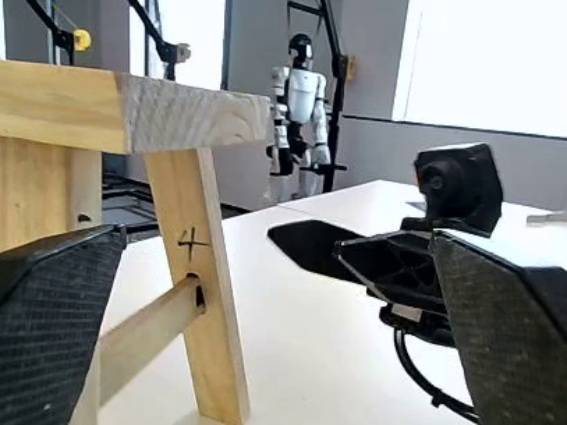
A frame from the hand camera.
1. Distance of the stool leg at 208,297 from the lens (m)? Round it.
0.28 m
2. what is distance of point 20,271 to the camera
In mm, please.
67 mm
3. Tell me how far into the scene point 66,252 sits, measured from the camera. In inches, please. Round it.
3 in
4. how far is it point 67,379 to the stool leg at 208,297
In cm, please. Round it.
20 cm
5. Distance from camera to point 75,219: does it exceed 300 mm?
no
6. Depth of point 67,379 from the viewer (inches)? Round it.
3 in
